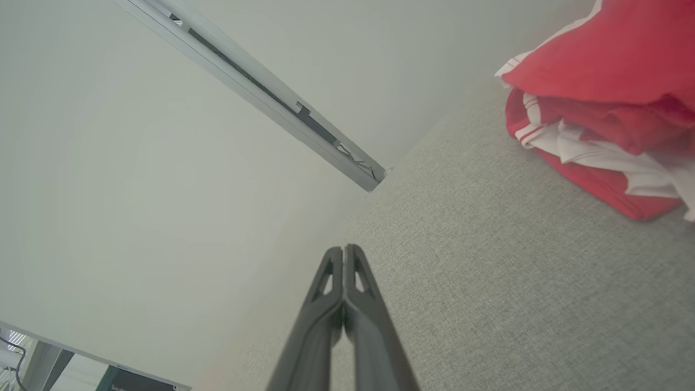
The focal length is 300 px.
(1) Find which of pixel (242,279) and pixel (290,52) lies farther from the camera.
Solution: Pixel (242,279).
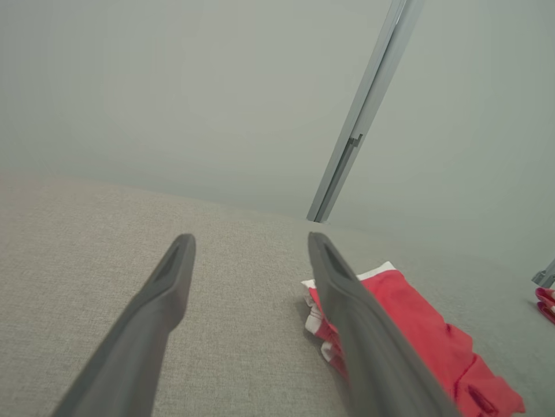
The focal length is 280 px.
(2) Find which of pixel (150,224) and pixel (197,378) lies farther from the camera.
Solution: Pixel (150,224).
